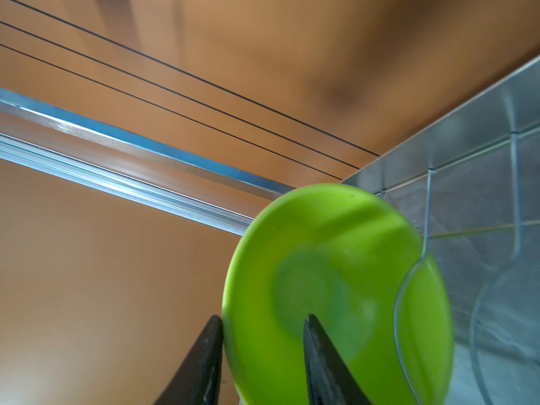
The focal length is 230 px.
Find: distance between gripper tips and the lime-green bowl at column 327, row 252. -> 6.2 cm
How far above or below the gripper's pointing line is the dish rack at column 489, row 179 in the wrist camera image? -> 3.4 cm up
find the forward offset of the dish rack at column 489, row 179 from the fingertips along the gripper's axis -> 7.0 cm
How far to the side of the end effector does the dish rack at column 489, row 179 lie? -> 14.1 cm to the right
